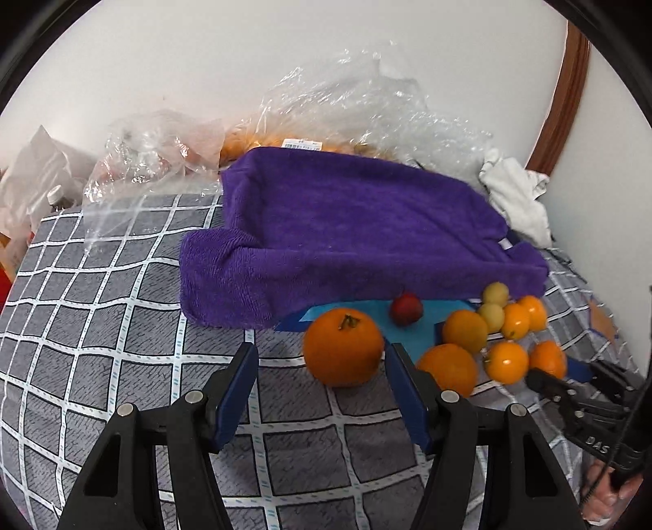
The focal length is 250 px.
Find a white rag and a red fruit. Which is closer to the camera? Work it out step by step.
White rag: pixel (514, 188), depth ≈ 32.1 cm
Red fruit: pixel (406, 310), depth ≈ 15.9 cm
Depths: 15.9 < 32.1
Closer to the camera: red fruit
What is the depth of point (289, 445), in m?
0.10
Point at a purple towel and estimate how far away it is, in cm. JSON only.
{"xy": [318, 228], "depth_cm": 22.3}
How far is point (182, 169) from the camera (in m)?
0.23
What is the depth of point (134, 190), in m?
0.21
